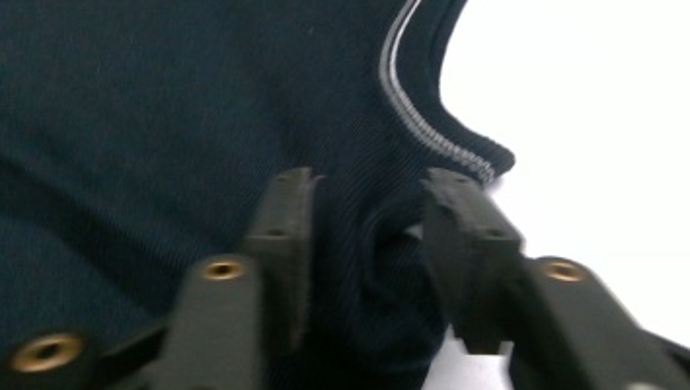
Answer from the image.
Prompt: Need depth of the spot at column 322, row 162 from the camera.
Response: around 16.4 centimetres

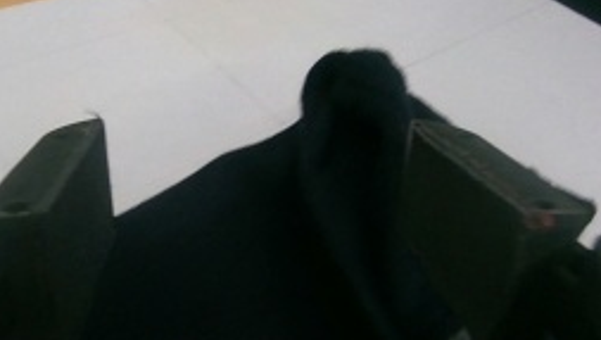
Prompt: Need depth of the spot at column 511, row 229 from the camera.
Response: around 7.9 centimetres

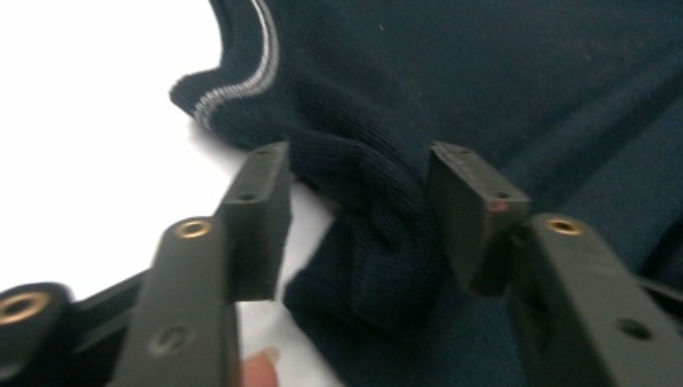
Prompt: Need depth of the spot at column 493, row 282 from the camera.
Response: around 8.4 centimetres

